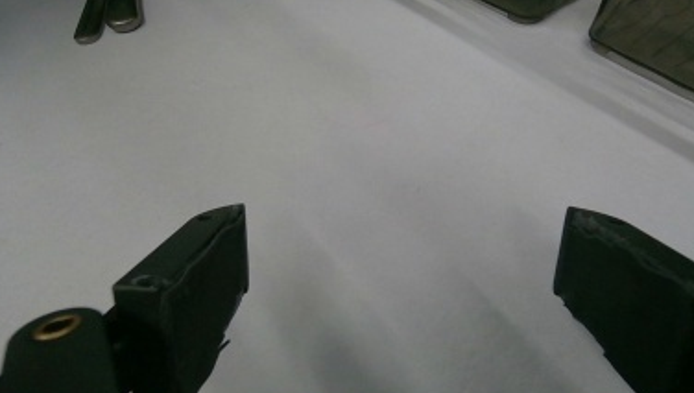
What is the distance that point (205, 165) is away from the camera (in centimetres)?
16.2

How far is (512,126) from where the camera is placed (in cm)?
15.7

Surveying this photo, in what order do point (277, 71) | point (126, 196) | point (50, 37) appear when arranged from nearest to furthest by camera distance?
1. point (126, 196)
2. point (277, 71)
3. point (50, 37)

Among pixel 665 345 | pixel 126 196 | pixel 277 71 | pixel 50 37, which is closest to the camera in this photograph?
pixel 665 345

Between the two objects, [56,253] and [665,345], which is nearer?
[665,345]

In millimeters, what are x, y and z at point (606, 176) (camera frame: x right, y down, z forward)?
(92, -7, 137)

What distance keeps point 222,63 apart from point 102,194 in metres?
0.085

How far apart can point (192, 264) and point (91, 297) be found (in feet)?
0.292

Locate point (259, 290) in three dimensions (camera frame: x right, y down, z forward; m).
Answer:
(-0.027, 0.030, 0.127)

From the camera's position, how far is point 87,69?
0.695ft

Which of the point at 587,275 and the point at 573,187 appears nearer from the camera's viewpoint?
the point at 587,275

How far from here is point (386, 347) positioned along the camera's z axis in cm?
11.2

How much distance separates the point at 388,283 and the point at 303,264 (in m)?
0.028

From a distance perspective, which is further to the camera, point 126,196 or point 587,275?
point 126,196

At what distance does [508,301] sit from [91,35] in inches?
9.77

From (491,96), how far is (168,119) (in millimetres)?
142

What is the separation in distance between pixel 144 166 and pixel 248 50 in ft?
0.266

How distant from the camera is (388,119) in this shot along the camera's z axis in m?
0.166

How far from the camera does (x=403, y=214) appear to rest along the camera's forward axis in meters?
0.138

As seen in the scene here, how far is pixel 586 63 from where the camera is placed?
0.174 metres

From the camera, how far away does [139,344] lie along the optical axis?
0.062m

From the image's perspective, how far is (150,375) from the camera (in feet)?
0.209

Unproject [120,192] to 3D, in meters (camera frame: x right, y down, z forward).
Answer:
(-0.088, -0.001, 0.159)
